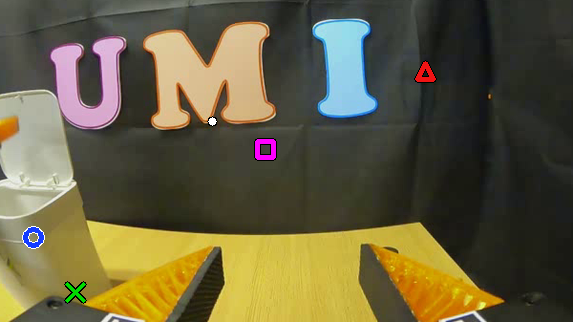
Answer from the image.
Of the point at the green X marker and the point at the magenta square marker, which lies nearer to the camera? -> point at the green X marker
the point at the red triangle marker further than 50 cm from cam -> yes
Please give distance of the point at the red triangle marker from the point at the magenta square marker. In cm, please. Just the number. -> 48.4
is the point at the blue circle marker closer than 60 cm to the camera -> yes
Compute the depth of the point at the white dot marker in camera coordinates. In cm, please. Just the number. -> 81.0
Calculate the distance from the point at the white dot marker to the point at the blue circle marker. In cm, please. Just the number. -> 57.1
